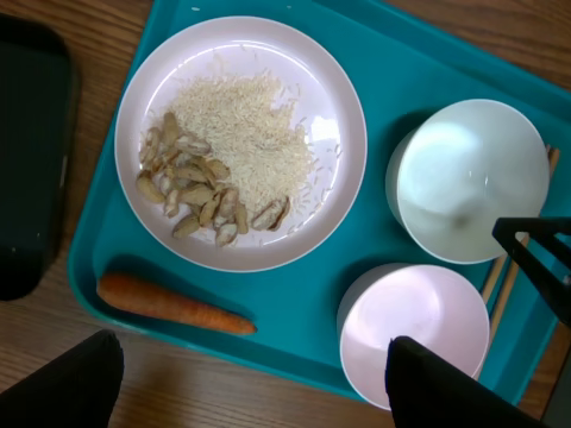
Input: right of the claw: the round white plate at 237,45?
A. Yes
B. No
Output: B
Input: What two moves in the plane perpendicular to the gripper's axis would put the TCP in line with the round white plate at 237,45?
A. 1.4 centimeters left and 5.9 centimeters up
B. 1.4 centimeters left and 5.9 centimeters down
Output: A
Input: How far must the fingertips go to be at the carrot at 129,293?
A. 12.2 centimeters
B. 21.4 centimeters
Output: B
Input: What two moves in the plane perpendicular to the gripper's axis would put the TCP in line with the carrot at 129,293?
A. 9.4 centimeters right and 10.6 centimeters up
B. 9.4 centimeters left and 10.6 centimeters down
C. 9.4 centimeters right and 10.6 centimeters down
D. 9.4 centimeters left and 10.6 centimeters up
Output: B
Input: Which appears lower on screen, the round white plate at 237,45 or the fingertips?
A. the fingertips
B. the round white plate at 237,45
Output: A
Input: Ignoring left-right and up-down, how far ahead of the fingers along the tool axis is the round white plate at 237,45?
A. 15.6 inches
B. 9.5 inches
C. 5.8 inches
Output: B
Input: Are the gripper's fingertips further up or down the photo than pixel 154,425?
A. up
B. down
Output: A
